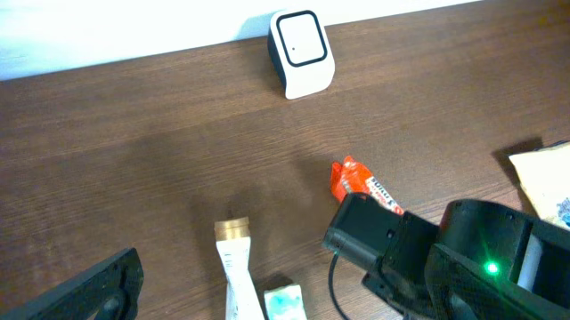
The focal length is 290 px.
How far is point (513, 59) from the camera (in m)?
0.638
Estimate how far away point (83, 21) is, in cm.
40.8
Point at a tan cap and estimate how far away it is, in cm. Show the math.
Pixel: (232, 229)
Edge pixels: (214, 232), (248, 226)
Apparent size = sqrt((248 - 214)^2 + (232 - 226)^2) = 35 px
Real size: about 4.5 cm
Distance = focal length * real size / apparent size = 290 * 4.5 / 35 = 37.3 cm
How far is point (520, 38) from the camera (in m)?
0.660
